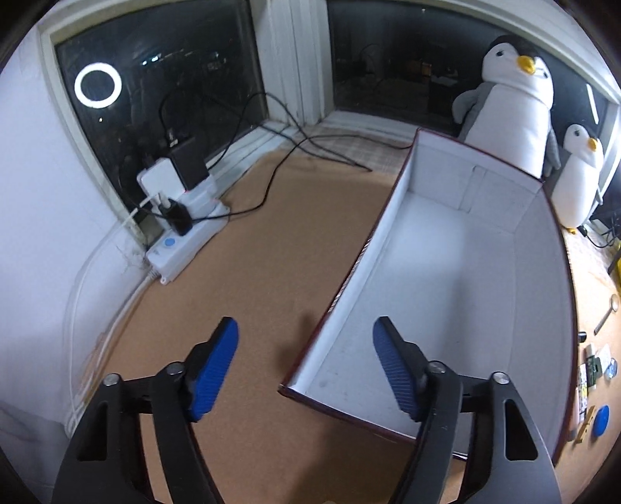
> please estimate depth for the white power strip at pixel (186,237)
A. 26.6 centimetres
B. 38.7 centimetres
A
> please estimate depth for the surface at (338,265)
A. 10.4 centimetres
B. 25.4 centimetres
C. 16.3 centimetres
B
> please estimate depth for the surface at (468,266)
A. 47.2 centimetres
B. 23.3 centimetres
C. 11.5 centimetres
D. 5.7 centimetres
B
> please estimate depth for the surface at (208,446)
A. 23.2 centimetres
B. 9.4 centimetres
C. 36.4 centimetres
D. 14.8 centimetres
D
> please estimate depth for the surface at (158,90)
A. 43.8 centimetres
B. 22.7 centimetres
B
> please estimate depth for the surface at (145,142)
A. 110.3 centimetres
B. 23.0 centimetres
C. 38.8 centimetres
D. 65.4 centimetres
B
